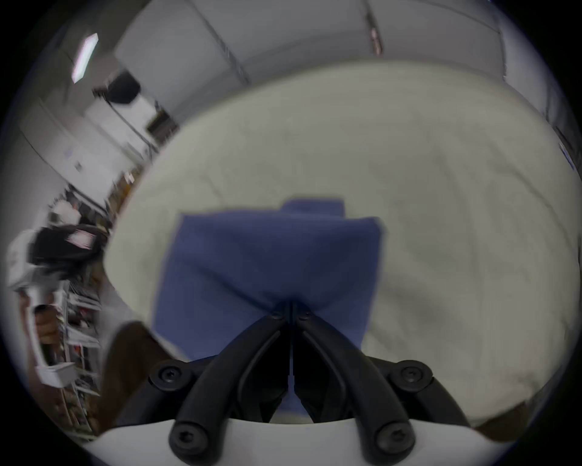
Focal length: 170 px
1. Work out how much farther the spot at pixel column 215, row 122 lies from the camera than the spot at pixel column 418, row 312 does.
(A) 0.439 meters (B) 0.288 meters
(B) 0.288 meters
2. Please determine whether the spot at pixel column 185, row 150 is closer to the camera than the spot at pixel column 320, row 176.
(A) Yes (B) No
(B) No
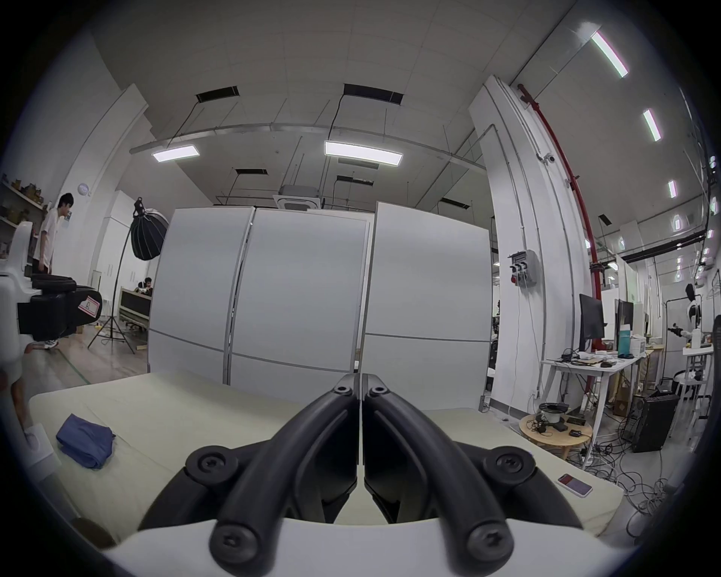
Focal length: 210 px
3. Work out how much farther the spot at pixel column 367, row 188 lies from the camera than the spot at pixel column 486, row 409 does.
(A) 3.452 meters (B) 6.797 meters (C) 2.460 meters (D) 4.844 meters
(D) 4.844 meters
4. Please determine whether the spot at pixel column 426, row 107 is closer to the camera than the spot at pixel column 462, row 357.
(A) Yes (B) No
(B) No
